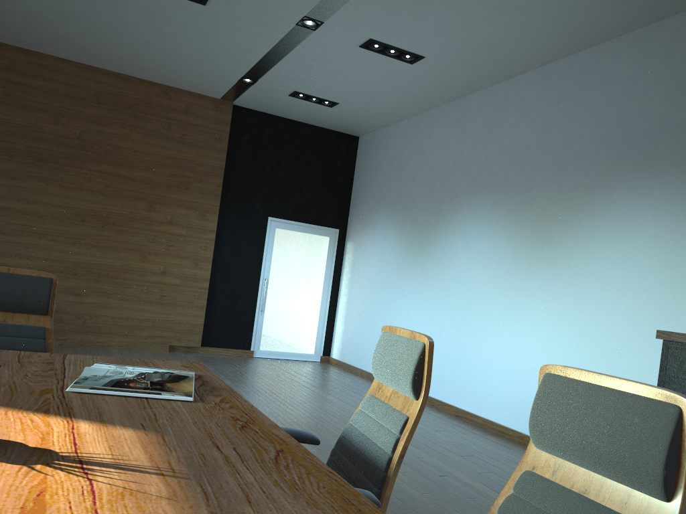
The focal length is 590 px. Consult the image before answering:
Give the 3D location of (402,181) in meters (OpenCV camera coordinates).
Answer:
(0.82, -1.44, 8.23)

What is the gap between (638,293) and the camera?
467 cm

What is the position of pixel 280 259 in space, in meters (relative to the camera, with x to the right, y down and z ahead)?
(-0.97, -0.39, 9.23)

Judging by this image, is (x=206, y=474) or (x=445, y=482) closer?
(x=206, y=474)

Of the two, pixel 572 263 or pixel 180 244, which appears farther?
pixel 180 244

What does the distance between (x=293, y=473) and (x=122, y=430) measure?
49 cm

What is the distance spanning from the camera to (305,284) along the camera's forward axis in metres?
9.43

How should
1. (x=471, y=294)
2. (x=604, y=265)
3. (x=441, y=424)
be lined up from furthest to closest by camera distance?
(x=471, y=294) > (x=441, y=424) > (x=604, y=265)

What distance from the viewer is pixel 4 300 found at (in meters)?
2.78

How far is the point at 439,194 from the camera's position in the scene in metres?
7.37

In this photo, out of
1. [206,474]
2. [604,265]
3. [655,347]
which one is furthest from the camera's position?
[604,265]

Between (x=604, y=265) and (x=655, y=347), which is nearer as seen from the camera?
(x=655, y=347)

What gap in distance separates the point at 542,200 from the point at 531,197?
6.3 inches

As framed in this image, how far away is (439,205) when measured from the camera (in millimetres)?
7337

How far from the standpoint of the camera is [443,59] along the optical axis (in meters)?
6.14

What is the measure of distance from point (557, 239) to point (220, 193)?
5.01 meters

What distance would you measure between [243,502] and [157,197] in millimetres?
7704

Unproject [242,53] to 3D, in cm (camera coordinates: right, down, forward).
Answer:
(-113, -261, 671)

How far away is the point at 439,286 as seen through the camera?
23.3 feet

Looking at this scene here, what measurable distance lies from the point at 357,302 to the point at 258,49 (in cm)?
395

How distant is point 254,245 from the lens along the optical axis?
9014 millimetres

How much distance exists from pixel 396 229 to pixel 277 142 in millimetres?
2409

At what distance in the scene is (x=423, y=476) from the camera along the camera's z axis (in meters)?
4.15
